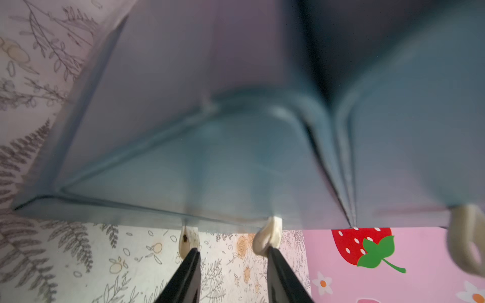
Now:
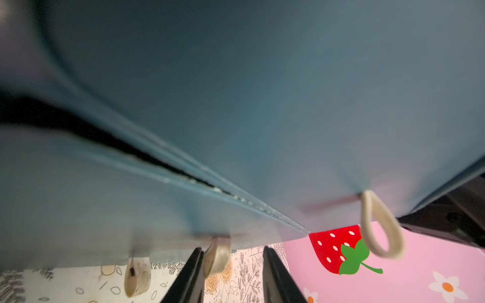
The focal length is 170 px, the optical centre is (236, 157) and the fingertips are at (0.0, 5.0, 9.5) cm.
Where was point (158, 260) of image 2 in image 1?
[206, 230]
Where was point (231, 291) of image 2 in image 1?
[256, 259]
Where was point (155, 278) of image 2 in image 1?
[204, 244]
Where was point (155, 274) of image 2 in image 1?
[204, 242]
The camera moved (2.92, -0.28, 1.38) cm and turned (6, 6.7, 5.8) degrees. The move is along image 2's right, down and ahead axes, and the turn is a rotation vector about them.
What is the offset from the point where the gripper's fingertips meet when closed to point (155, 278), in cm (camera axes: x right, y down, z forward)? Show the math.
In image 1: (204, 244)
Lens distortion: small
Corrected for the turn = (204, 244) rotated by (-6, -6.7, -5.8) degrees = (191, 275)
Disparity in x = 191 − 155 = 36 px
Pixels from centre = 191 − 236 = -45 px
Depth = (focal length × move right − pixels from centre × move ahead) ÷ disparity = (170 × 2.92 − (-45) × 1.38) ÷ 36 = (496.4 − (-62.1)) ÷ 36 = 558.5 ÷ 36 = 15.5 cm
Right of the camera ≈ -7.4 cm
Down from the camera ≈ 10.4 cm
Offset = (right, down, depth) − fingertips = (-7.4, 10.4, 15.5) − (0.0, 5.0, 9.5) = (-7.4, 5.4, 6.0) cm
If I closed now, would that point be between the fingertips? no
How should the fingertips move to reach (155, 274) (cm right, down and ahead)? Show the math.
In image 1: (204, 242)
Lens distortion: small
Corrected for the turn = (204, 242) rotated by (-6, -6.7, -5.8) degrees = (191, 273)
Disparity in x = 191 − 155 = 36 px
Pixels from centre = 191 − 236 = -45 px
Depth = (focal length × move right − pixels from centre × move ahead) ÷ disparity = (170 × 2.92 − (-45) × 1.38) ÷ 36 = (496.4 − (-62.1)) ÷ 36 = 558.5 ÷ 36 = 15.5 cm
Right of the camera ≈ -7.3 cm
Down from the camera ≈ 10.0 cm
Offset = (right, down, depth) − fingertips = (-7.3, 10.0, 15.5) − (0.0, 5.0, 9.5) = (-7.3, 5.0, 6.0) cm
If I closed now, would that point be between the fingertips? no
